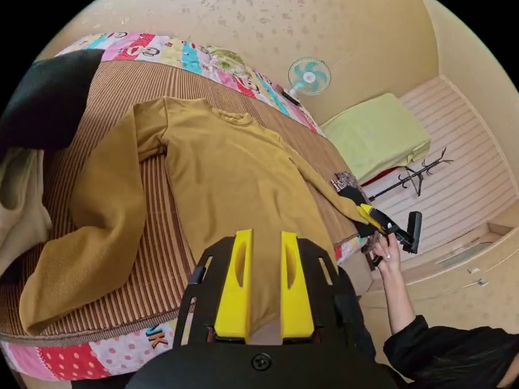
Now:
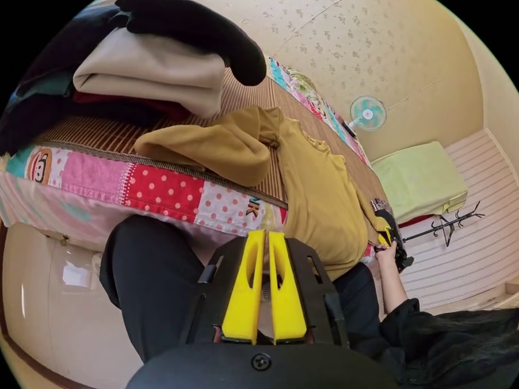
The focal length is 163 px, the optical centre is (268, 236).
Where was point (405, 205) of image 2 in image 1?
[367, 163]
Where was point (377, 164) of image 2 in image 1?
[328, 126]
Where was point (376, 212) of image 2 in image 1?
[340, 192]
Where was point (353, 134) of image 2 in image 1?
[296, 102]
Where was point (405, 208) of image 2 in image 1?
[368, 167]
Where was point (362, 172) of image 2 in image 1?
[314, 148]
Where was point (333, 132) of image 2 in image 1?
[269, 107]
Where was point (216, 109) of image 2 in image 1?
[42, 224]
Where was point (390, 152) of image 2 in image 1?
[340, 111]
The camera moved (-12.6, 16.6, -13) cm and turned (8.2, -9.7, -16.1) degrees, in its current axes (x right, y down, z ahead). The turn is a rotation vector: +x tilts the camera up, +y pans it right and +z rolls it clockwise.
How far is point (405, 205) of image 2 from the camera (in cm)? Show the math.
In image 1: (367, 163)
Lens distortion: too large to triangulate
Depth by eye ≈ 174.3 cm
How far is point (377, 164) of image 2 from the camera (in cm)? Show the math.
In image 1: (328, 126)
Lens distortion: too large to triangulate
Depth by eye ≈ 205.7 cm
